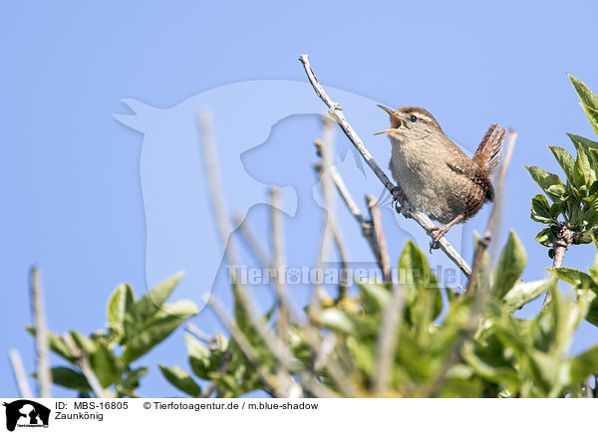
Operator: What's the overall length of the forked branch at (375, 166) in metres?
Robot: approximately 0.165 meters
Operator: Estimate the camera's range to the forked branch at (375, 166). Give it in metres.
Robot: approximately 0.618 meters
